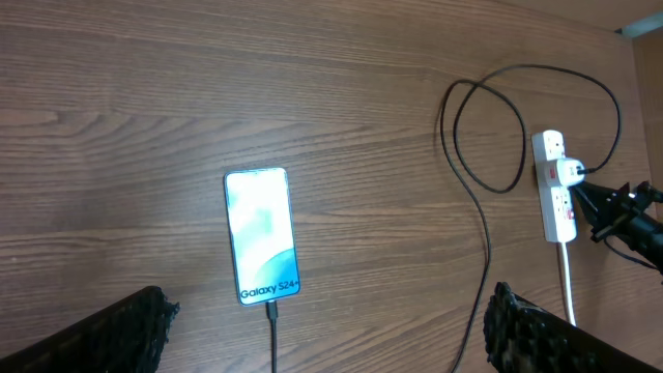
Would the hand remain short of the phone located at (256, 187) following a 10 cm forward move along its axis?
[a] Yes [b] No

a

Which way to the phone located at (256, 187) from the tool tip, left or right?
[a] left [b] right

a

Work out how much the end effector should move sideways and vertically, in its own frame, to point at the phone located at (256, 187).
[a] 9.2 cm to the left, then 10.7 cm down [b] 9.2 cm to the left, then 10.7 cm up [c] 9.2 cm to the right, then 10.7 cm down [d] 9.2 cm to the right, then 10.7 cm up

a

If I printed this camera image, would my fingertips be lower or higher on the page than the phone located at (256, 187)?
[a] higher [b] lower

b

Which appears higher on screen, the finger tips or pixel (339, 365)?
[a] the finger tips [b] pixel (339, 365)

a

